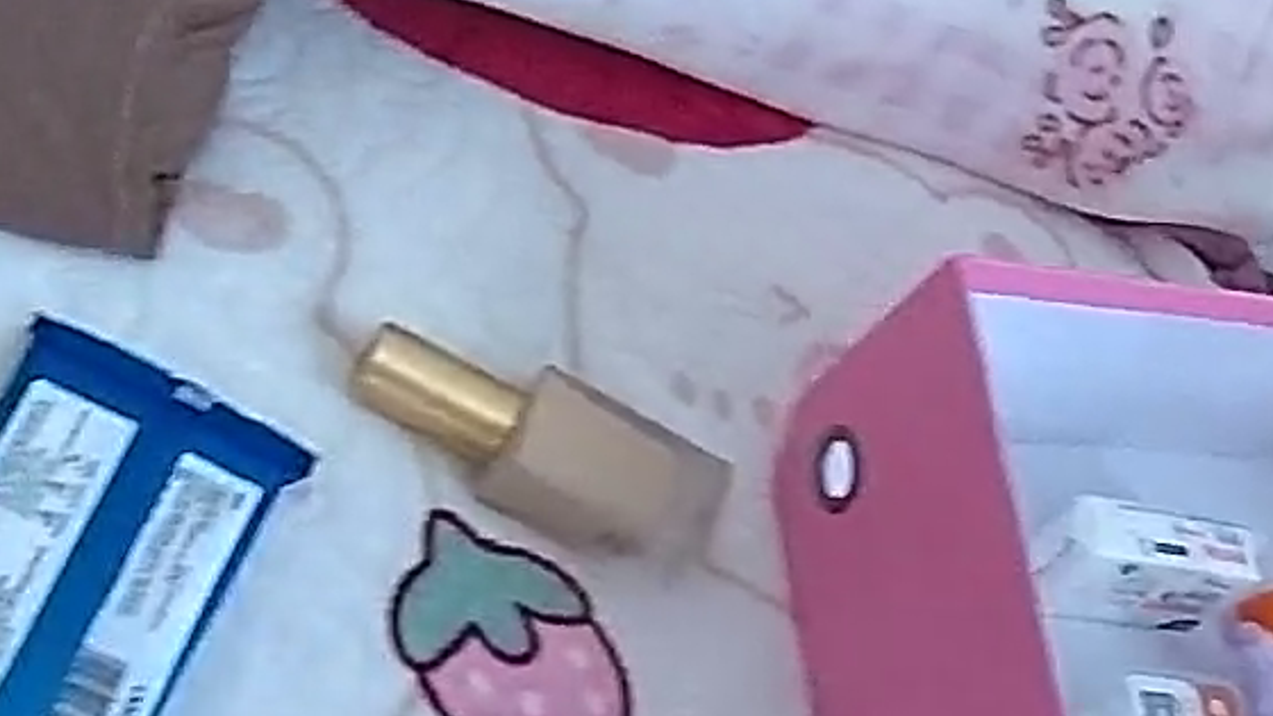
Operator: which way does the gold-capped perfume bottle move in the image to get to the blue snack packet, up or down?
Robot: down
Operator: If the robot picked up the blue snack packet, which horizontal direction would it need to carry it to reach the gold-capped perfume bottle?
Robot: right
Operator: is the gold-capped perfume bottle less than 2cm across
True or false?
Robot: False
Operator: How far should the blue snack packet located at (64,580) move left/right, up/down and forward/back, in the camera's frame, to reach where the open pink box located at (926,592) is? (in centimeters)
Robot: 22.3 to the right, 0.4 down, 3.0 forward
